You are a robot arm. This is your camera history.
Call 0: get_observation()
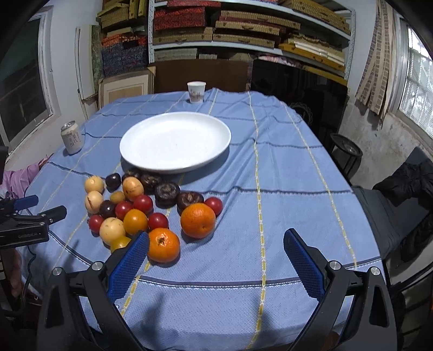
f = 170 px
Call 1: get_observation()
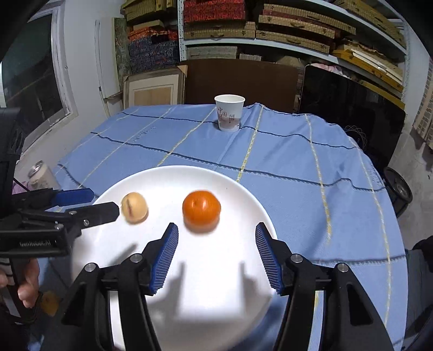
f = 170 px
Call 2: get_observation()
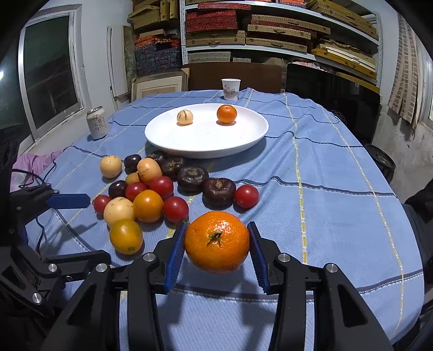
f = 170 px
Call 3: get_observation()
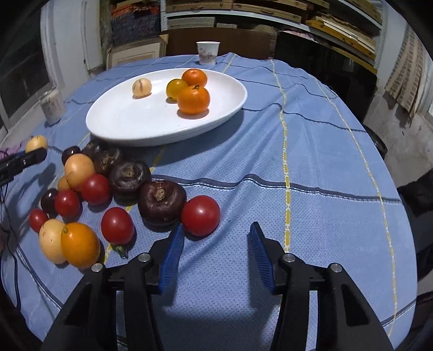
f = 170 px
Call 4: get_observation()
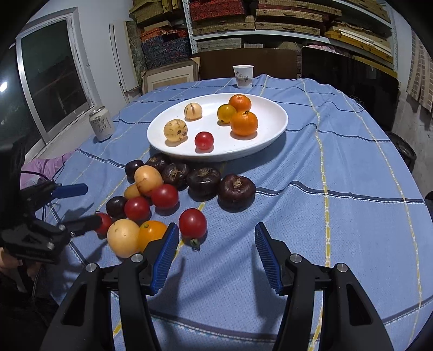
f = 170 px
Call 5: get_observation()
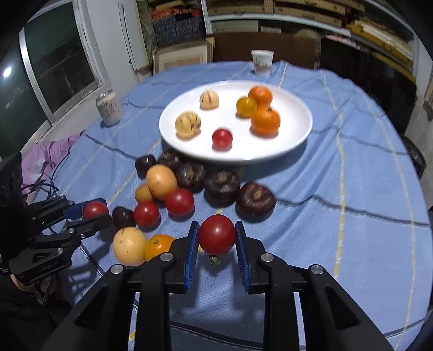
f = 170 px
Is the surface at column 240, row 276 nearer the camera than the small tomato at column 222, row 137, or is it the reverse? The surface at column 240, row 276
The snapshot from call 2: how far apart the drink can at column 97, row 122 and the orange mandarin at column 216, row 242 Roughly 48.2 cm
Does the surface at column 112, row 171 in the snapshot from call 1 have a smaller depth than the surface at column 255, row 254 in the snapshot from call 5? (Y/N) N
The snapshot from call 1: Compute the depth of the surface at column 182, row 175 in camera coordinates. Roughly 24.7 cm
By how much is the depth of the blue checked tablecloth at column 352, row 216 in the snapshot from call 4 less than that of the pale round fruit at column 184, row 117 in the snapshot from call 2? 21.6 cm
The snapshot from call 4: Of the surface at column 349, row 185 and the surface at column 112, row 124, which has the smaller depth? The surface at column 349, row 185
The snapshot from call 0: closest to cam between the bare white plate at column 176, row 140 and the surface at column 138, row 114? The bare white plate at column 176, row 140
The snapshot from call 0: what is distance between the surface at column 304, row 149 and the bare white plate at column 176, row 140 Roughly 33.4 cm
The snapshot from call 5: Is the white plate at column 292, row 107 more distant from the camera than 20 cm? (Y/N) Y
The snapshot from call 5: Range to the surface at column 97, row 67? Roughly 87.1 cm
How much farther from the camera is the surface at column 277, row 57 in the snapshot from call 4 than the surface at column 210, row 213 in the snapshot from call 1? 79.4 cm
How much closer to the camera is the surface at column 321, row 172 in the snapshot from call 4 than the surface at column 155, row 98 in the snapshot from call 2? 48.9 cm
